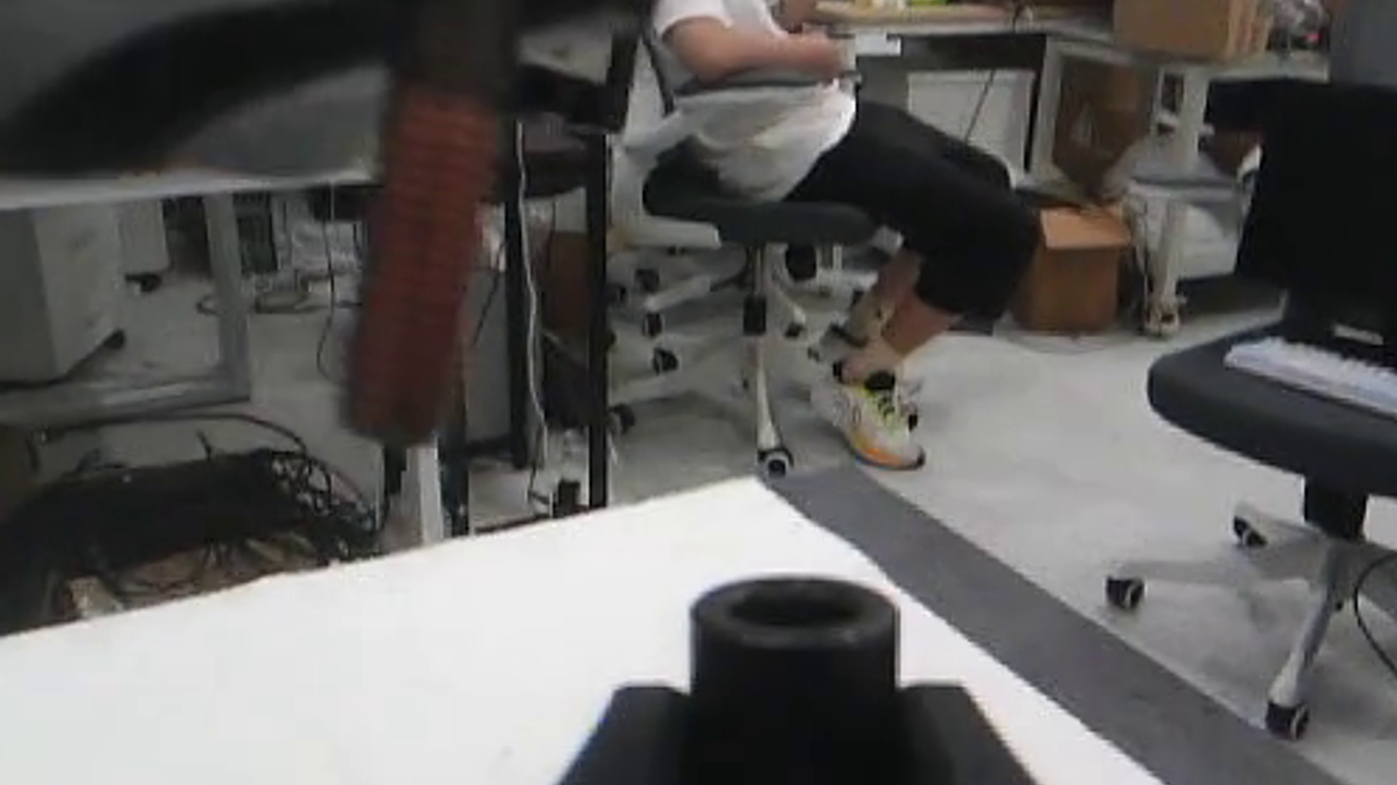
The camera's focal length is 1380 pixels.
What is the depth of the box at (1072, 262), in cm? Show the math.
Real size: about 31.0 cm
Endpoints: (1060, 333), (1082, 208)
Size in pixels = sqrt((1082 - 1060)^2 + (333 - 208)^2) = 127 px
Depth = focal length * real size / size in pixels = 1380 * 31.0 / 127 = 336.9 cm
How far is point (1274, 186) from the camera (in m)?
2.02
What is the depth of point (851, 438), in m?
2.70
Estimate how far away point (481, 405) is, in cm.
251.4
